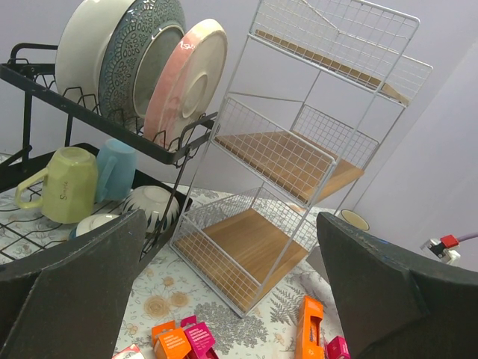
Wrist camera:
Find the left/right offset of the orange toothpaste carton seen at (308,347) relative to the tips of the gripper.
right 119 mm
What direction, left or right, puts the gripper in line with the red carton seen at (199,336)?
left
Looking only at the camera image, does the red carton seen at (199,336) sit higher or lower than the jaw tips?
lower
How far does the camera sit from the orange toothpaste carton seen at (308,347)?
457 mm
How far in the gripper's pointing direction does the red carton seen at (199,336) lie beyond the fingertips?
11 mm
